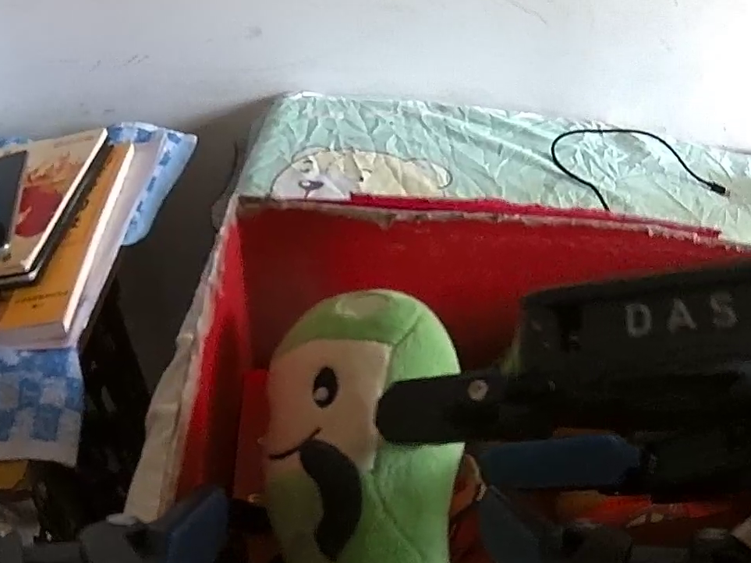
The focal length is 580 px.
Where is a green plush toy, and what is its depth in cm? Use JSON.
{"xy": [356, 505], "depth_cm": 16.5}
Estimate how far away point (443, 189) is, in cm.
47.7
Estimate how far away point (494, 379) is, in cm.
13.7
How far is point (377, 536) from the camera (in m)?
0.16
